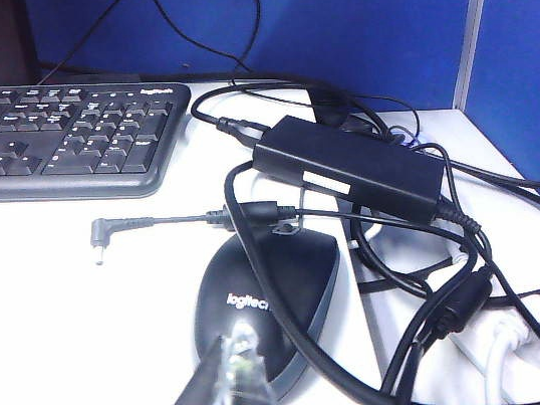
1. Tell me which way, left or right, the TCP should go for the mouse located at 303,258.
right
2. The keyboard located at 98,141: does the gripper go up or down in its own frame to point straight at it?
down
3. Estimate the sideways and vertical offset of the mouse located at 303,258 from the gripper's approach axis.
right 0.8 in, down 2.8 in
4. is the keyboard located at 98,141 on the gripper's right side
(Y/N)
N
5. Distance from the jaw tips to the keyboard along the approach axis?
9.6 in
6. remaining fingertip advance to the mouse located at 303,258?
3.9 in
